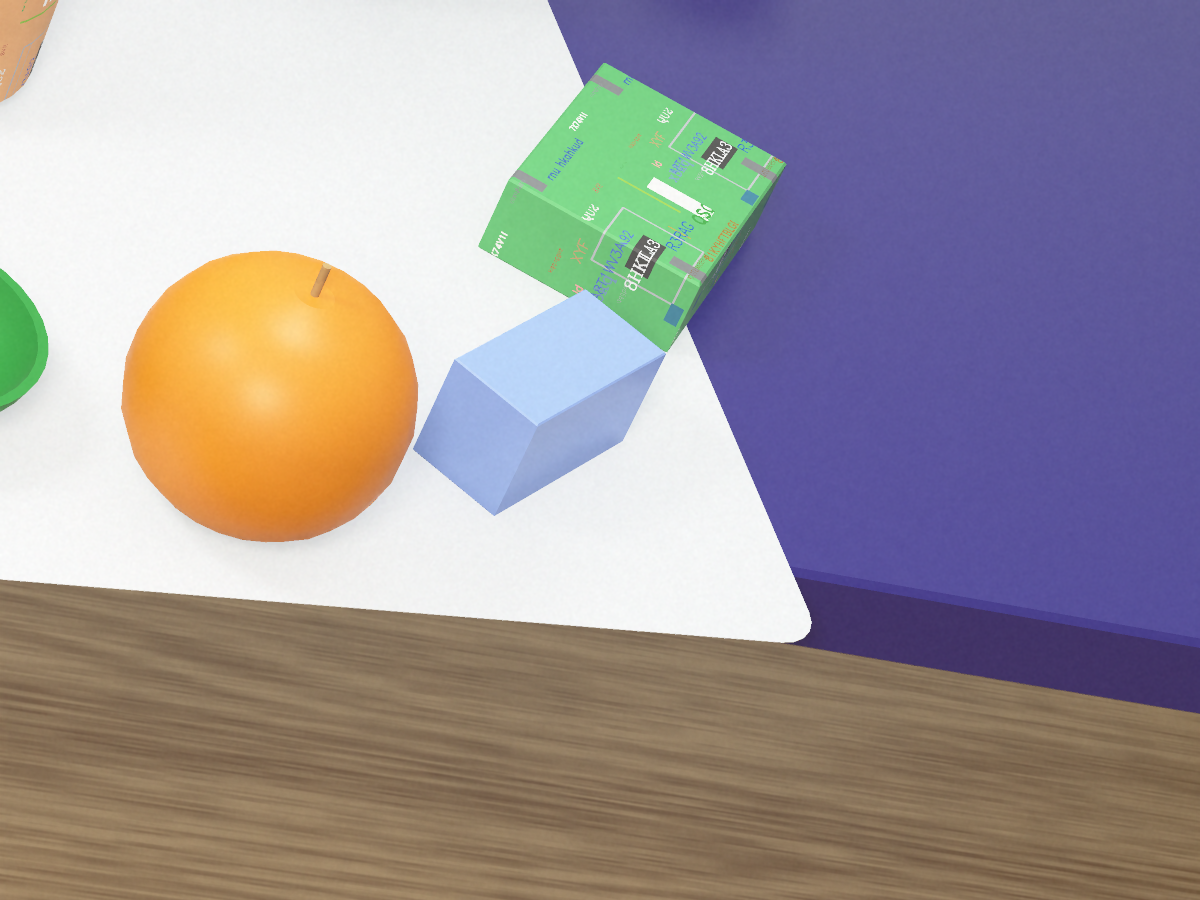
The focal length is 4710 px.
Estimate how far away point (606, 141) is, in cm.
145.5
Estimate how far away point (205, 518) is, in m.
1.27
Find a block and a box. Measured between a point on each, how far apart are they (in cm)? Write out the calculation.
Block: pixel (538, 401), depth ≈ 132.8 cm
Box: pixel (632, 204), depth ≈ 143.4 cm
Offset across the image ≈ 6.7 cm
Depth offset = 143.4 - 132.8 = 10.6 cm
Distance = sqrt(offset across the image^2 + depth offset^2) = sqrt(6.7^2 + 10.6^2) = 12.5 cm
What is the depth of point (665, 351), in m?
1.43
